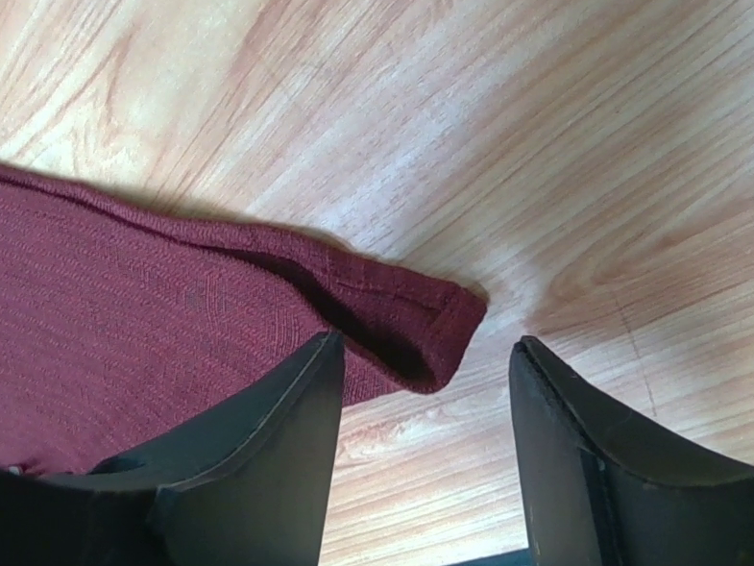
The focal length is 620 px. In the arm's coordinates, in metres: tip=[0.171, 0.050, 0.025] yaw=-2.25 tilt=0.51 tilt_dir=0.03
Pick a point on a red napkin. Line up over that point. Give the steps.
Red napkin: at (47, 319)
Going straight down, the gripper lands at: (432, 334)
Gap right in the image ≈ -0.154 m
Gap up in the image ≈ -0.033 m, ignoring height (the point only appears above the landing spot because of the viewpoint)
Image right, in the arm's axes = (cos(yaw), sin(yaw)) = (cos(-2.25), sin(-2.25)) = (-0.628, -0.778)
Image up, in the arm's axes = (-sin(yaw), cos(yaw)) = (0.778, -0.628)
Move = gap right · image right + gap up · image up = -0.154 · (-0.628, -0.778) + (-0.033) · (0.778, -0.628) = (0.071, 0.141) m
Goal = tip + move = (0.171, 0.050) + (0.071, 0.141) = (0.242, 0.191) m
Length of the move = √(0.071² + 0.141²) = 0.158 m
Lined up before the move (within 0.02 m)? 0.158 ≥ 0.02, so no
